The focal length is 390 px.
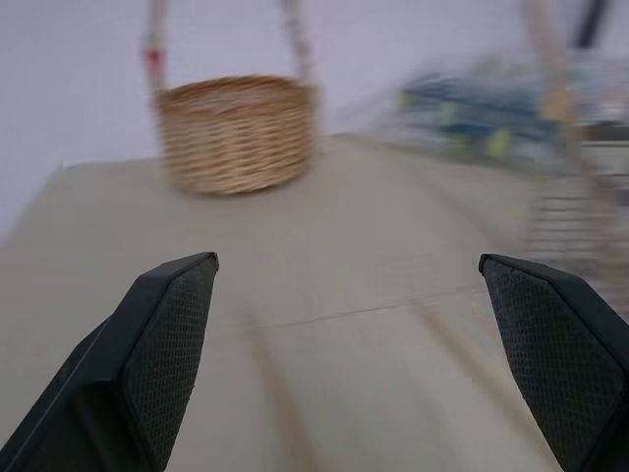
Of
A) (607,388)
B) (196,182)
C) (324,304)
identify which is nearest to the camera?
(607,388)

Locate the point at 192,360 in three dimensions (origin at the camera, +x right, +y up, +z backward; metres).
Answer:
(-0.026, -0.026, -0.084)

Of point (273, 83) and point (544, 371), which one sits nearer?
point (544, 371)

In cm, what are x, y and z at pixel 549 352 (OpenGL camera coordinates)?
(4.5, -2.2, -7.3)

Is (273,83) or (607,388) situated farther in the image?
(273,83)

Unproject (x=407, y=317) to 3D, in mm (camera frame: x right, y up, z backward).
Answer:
(72, -61, -305)

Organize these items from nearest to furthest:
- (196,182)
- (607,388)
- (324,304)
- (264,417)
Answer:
1. (607,388)
2. (264,417)
3. (324,304)
4. (196,182)

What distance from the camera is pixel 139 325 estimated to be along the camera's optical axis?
0.064 metres

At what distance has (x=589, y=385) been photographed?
63 mm

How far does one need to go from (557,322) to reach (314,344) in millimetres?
225

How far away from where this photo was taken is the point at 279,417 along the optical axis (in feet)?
0.760

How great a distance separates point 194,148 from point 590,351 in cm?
48.4

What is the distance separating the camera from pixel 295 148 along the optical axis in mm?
507

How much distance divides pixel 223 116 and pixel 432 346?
34.4cm

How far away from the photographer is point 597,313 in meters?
0.067

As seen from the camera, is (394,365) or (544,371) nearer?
(544,371)

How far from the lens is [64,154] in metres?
0.620

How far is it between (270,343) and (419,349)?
0.106 m

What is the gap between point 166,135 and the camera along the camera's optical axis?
50.9cm

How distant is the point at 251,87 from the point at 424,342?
18.21 inches

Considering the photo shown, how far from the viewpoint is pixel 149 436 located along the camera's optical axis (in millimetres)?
63

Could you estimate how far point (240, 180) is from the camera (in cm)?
48.9

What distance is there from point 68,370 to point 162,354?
0.014 meters
